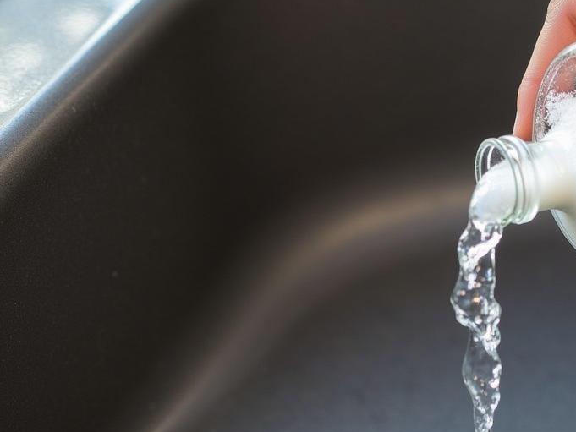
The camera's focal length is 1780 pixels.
Measure the width of the bottle neck from the image. Roughly is fine. Spell it out.

Three centimetres

Estimate the distance from the camera to the bottle neck. Roughly is fine. Spell it out.

Fifty-five centimetres

